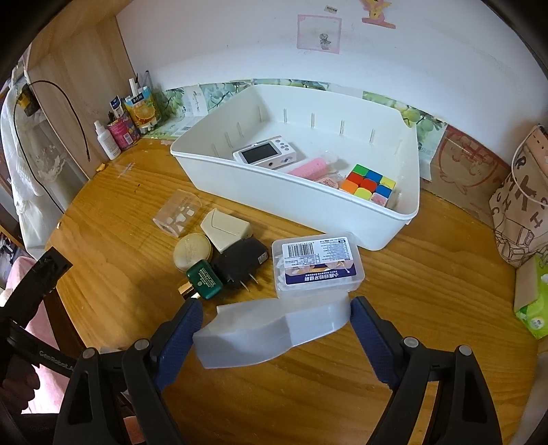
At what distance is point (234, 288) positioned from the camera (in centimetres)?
21.9

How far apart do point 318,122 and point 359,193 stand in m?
0.22

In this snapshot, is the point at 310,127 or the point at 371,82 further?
the point at 310,127

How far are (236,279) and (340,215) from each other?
0.12 meters

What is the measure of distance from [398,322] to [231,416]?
0.654 ft

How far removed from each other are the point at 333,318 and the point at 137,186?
1.350ft

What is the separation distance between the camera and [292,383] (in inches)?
6.74

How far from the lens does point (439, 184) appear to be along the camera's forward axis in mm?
274

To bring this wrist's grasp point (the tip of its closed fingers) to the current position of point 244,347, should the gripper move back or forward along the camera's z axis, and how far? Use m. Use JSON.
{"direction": "back", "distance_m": 0.038}

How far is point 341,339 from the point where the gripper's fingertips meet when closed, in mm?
106

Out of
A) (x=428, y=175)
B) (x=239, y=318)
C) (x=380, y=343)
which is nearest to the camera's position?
(x=380, y=343)

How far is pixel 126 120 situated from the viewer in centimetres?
38.8

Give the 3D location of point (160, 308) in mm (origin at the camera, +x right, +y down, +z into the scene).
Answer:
(-140, 80, 218)

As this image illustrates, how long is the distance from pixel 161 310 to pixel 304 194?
20.9cm

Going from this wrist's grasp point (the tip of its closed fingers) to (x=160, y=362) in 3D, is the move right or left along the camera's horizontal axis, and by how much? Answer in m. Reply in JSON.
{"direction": "left", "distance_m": 0.045}

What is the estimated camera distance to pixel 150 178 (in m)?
0.34

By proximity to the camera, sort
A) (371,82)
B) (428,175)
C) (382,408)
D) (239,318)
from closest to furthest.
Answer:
(239,318) < (382,408) < (371,82) < (428,175)

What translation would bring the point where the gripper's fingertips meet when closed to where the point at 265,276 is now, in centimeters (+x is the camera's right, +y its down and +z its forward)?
(-1.4, 0.1, 10.0)

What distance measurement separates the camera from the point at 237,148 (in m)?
0.35

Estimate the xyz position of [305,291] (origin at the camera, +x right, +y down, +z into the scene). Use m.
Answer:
(0.025, 0.045, 0.188)

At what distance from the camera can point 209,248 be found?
23.6 cm

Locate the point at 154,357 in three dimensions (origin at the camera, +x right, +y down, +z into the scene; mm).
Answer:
(-46, 44, 61)

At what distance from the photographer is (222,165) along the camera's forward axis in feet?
0.70

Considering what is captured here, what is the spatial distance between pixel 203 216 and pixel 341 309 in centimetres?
23.2

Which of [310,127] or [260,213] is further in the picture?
[310,127]

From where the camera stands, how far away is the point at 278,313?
0.10 m

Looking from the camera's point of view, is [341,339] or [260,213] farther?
[260,213]
